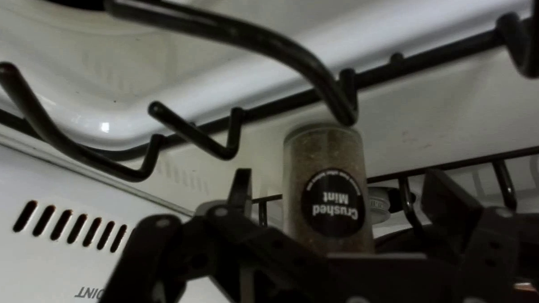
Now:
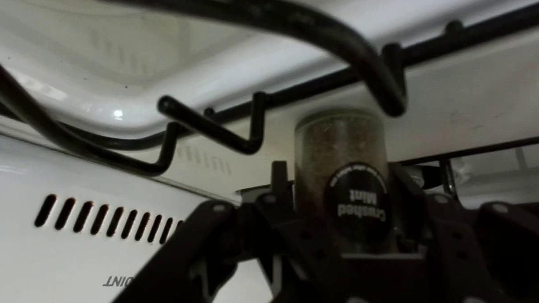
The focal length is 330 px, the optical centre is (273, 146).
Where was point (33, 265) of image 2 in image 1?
[7, 271]
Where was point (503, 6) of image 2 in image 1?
[433, 43]
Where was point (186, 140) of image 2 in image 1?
[167, 152]
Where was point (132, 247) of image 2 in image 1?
[107, 258]
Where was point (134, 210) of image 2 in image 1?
[112, 222]
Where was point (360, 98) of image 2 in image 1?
[323, 116]
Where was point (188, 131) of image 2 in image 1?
[170, 143]
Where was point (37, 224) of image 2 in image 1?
[15, 229]
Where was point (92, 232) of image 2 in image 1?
[69, 241]
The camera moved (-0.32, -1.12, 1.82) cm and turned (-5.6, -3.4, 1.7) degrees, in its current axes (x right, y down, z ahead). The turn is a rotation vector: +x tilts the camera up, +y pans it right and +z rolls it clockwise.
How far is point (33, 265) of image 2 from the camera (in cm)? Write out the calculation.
In image 1: (7, 271)
Lens distortion: small
With the camera's turn undone = (7, 271) rotated by (5.6, 3.4, -1.7) degrees = (48, 238)
Disparity in y = 238 - 265 = -27 px
Pixels from centre = 238 - 146 = 92 px
Depth = (focal length * move down - pixels from centre * move ahead) / disparity = (330 * (-1.12) - 92 * 1.82) / (-27) = (-369.6 - 167.44) / (-27) = -537.04 / (-27) = 19.9 cm
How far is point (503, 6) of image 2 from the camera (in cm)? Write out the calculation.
In image 1: (433, 43)
Lens distortion: small
With the camera's turn undone = (433, 43) rotated by (5.6, 3.4, -1.7) degrees = (461, -3)
Disparity in x = 461 - 503 = -42 px
Pixels from centre = 461 - 273 = 188 px
Depth = (focal length * move right - pixels from centre * move ahead) / disparity = (330 * (-0.32) - 188 * 1.82) / (-42) = (-105.6 - 342.16) / (-42) = -447.76 / (-42) = 10.7 cm
